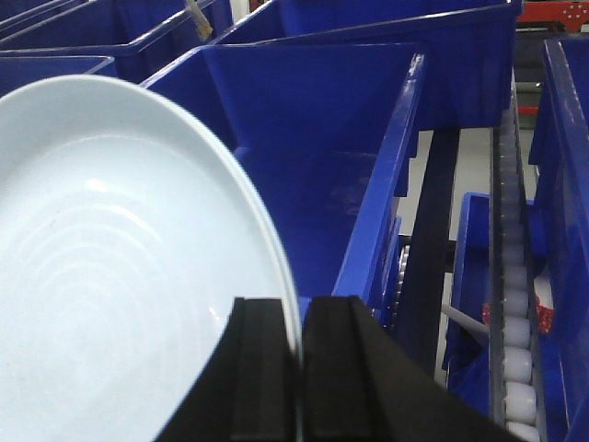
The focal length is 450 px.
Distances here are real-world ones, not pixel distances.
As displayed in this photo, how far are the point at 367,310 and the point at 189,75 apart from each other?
64.3cm

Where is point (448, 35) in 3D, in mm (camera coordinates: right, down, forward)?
(212, -231, 628)

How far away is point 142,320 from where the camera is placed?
0.560ft

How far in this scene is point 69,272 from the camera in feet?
0.61

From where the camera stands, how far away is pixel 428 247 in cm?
51.4

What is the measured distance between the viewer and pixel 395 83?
64.9cm

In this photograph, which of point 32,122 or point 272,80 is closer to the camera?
point 32,122

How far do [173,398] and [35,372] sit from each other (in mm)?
68

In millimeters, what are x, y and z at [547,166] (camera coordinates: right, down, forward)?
(296, -46, 539)

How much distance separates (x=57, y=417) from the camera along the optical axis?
0.586ft

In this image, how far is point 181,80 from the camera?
672mm

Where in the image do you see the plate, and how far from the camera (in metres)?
(110, 258), 0.179 metres

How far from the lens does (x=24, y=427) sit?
0.594ft

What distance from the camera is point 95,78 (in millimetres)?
163

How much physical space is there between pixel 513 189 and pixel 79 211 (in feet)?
1.94

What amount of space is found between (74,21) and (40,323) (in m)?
1.10

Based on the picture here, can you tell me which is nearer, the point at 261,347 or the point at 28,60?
the point at 261,347

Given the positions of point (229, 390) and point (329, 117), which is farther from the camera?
point (329, 117)
